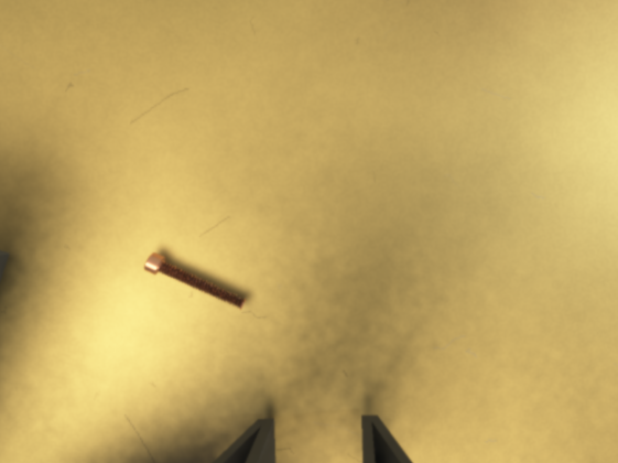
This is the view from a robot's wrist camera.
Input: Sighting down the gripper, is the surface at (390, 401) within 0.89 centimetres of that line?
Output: no
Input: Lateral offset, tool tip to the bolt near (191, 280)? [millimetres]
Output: left: 30 millimetres
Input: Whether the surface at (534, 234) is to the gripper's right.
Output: yes
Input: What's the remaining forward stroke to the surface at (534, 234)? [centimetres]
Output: around 0.6 centimetres
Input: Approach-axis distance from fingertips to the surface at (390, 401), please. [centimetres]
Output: around 0.5 centimetres
